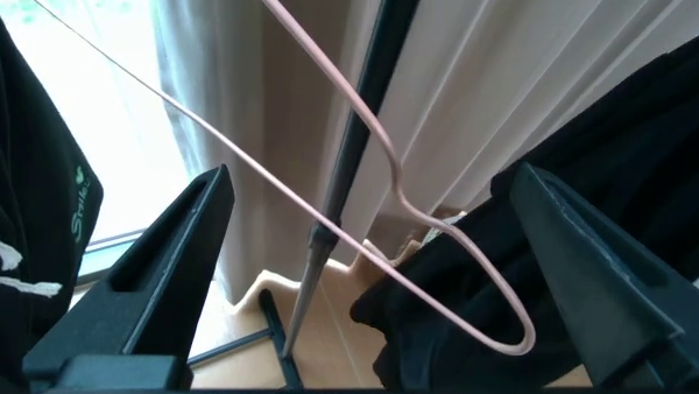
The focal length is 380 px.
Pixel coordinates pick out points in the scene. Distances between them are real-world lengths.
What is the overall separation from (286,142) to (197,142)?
0.543ft

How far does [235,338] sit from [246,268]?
24.9 cm

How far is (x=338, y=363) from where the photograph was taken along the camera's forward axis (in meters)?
1.100

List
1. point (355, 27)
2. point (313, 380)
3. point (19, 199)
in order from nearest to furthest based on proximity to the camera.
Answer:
point (19, 199), point (355, 27), point (313, 380)

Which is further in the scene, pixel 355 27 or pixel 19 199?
pixel 355 27

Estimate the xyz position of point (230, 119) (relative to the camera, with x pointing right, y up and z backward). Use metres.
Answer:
(-0.173, 0.112, -0.546)

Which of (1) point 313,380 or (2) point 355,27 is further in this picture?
(1) point 313,380

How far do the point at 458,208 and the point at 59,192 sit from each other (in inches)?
36.78

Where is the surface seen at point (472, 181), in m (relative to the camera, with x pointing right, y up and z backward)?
(0.311, 0.040, -0.966)

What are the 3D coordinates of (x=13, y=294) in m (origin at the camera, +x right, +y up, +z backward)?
(-0.252, -0.073, -0.281)

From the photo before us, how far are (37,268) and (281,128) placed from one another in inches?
14.97

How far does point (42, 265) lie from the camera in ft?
1.137

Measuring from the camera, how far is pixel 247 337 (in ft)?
3.563

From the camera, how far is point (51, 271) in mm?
363

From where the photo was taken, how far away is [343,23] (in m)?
0.480

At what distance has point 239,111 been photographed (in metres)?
0.547

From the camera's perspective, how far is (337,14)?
0.470 meters

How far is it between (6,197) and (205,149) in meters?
0.278

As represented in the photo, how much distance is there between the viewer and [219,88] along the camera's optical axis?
483 mm

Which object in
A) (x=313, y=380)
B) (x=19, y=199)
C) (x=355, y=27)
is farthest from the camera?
(x=313, y=380)

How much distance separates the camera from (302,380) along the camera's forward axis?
1056mm

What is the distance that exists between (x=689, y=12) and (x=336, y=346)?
1.099m
